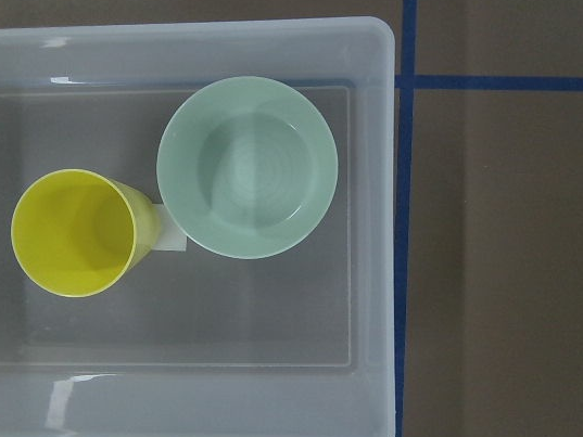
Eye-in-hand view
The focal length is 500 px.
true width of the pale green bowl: 11.9 centimeters
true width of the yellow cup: 8.1 centimeters
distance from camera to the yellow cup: 36.6 centimeters
